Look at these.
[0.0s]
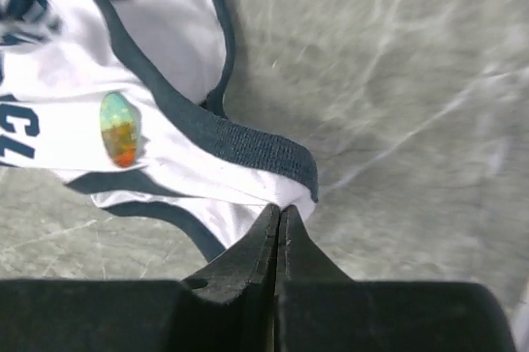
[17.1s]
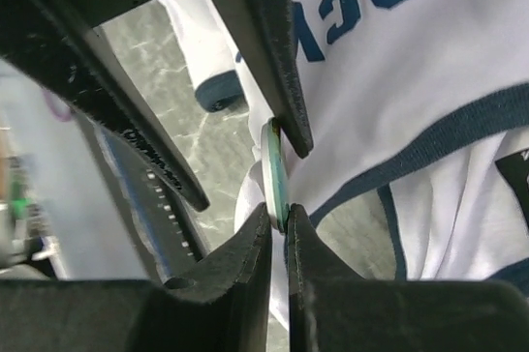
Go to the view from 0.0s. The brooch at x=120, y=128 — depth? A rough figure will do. 24 centimeters.
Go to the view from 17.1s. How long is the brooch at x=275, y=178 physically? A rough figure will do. 4 centimeters.
